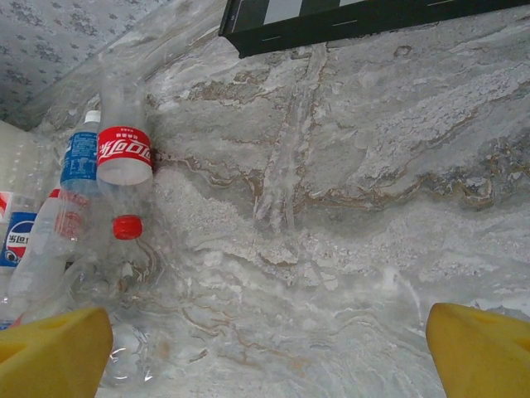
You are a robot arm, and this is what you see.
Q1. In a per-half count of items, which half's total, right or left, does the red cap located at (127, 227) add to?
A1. left

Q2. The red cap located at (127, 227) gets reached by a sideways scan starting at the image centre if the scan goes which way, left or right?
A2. left

